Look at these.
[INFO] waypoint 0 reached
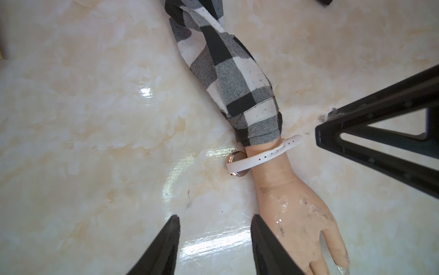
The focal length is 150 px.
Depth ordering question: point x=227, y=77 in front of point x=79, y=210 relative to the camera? yes
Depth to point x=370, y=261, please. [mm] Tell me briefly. Approximately 205 millimetres.
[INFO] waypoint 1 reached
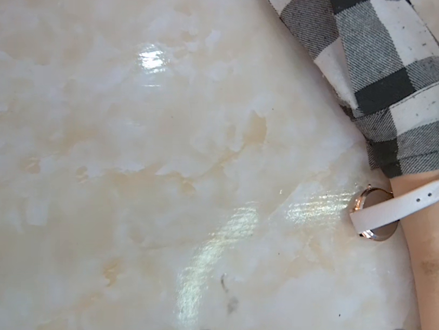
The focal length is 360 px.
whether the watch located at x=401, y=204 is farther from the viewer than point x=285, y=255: no
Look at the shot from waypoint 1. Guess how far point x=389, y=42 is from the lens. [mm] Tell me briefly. Estimated at 164 millimetres.
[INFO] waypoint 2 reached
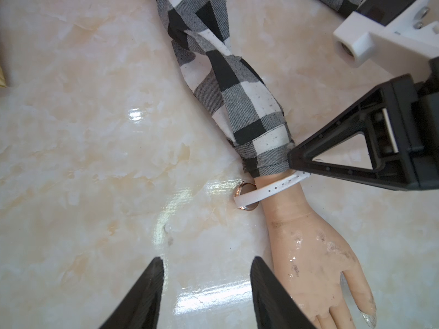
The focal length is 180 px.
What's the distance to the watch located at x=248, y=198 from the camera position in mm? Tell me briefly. Roughly 192 millimetres from the viewpoint.
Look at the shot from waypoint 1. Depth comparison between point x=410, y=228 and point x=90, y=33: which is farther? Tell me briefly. Point x=90, y=33, I'd say.
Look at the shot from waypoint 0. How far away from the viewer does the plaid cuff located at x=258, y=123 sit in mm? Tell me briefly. Depth: 156 millimetres.
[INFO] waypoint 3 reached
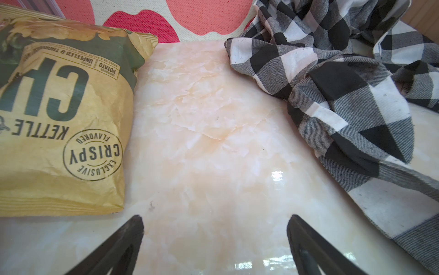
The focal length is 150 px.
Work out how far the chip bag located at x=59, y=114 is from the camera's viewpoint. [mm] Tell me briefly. Around 136 millimetres.
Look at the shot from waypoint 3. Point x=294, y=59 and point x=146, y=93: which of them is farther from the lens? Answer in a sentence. I'd go with point x=146, y=93.
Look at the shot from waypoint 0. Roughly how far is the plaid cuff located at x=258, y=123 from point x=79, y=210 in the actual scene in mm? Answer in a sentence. The distance is about 225 millimetres.
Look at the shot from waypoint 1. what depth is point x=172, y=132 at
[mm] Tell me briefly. 240 millimetres or so.
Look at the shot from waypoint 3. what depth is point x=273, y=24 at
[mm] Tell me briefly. 257 millimetres.
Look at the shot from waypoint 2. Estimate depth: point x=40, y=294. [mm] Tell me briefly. Looks like 187 millimetres.
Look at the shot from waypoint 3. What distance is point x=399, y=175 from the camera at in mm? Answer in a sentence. The camera is 119 millimetres from point x=399, y=175.
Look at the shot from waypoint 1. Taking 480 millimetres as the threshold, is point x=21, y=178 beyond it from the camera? no
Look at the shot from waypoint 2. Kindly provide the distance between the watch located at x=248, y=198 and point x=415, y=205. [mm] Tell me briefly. Roughly 223 millimetres in a straight line.
